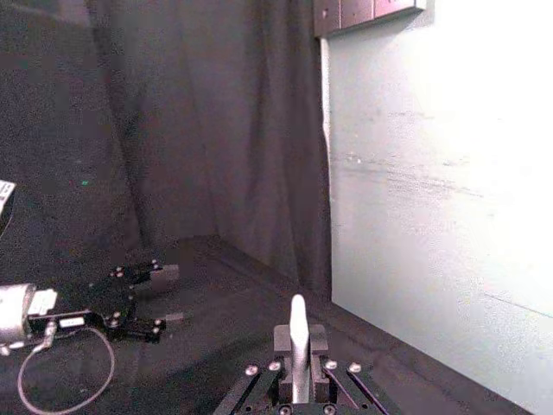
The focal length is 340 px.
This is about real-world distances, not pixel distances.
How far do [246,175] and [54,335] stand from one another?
1.962ft

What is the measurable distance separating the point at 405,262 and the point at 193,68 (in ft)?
2.171

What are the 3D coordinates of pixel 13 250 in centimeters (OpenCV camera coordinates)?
(-55.2, 8.9, 70.8)

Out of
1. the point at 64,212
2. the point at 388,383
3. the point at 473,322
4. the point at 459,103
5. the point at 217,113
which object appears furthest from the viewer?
the point at 217,113

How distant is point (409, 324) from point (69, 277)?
0.776m

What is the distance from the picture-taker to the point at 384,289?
2.800ft

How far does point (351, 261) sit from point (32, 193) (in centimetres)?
76.4

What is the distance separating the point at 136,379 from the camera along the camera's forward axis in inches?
16.30

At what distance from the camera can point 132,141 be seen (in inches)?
30.41

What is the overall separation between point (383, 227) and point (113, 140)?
0.650 m

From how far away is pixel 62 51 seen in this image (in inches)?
25.89

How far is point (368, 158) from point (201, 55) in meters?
0.454

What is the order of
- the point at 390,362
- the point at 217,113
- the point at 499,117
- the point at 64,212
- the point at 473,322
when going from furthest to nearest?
the point at 217,113
the point at 64,212
the point at 473,322
the point at 499,117
the point at 390,362

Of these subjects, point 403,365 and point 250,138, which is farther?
point 250,138

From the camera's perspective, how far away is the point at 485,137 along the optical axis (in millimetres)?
597

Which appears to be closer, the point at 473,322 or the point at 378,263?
the point at 473,322

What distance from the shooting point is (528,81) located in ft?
1.742

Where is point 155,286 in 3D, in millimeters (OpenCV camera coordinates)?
(-229, 150, 648)

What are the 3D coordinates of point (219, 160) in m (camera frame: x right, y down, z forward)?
(-0.144, -0.121, 0.863)

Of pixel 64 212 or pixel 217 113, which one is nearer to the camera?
pixel 64 212

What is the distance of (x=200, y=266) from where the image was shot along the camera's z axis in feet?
2.371

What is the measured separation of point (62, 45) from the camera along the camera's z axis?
0.655m

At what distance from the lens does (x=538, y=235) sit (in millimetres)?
564
